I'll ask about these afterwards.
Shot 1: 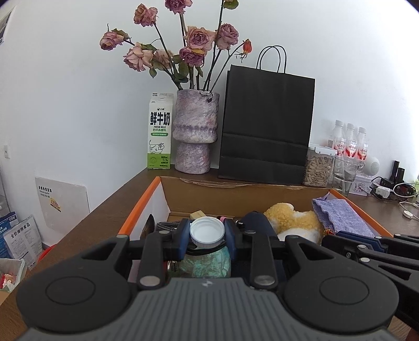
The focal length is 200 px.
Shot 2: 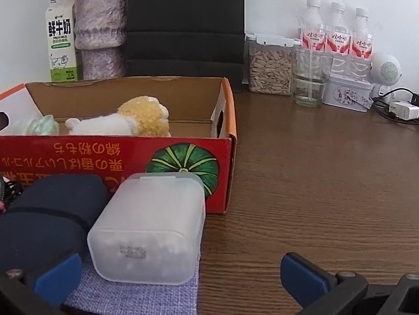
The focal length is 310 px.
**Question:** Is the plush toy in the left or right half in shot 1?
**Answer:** right

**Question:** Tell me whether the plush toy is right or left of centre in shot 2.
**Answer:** left

